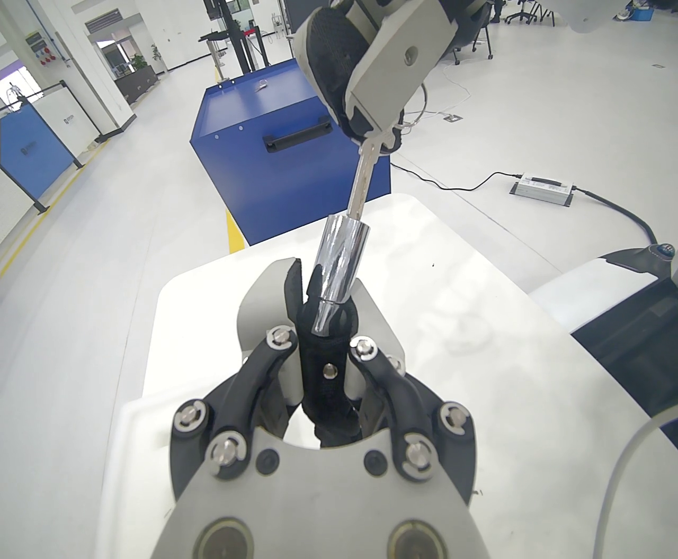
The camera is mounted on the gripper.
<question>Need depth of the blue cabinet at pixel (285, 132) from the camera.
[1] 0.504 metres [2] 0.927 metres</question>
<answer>[1] 0.504 metres</answer>
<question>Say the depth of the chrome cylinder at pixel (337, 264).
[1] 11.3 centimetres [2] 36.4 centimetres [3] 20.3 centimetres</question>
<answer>[1] 11.3 centimetres</answer>
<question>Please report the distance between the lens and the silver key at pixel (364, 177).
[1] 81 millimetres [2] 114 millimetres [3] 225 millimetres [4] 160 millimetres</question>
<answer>[2] 114 millimetres</answer>
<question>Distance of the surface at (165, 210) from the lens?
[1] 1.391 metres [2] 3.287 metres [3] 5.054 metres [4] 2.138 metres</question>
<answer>[4] 2.138 metres</answer>
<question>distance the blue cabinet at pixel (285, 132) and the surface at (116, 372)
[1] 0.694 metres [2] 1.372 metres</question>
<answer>[2] 1.372 metres</answer>
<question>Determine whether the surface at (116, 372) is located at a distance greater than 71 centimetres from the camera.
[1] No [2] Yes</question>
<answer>[2] Yes</answer>
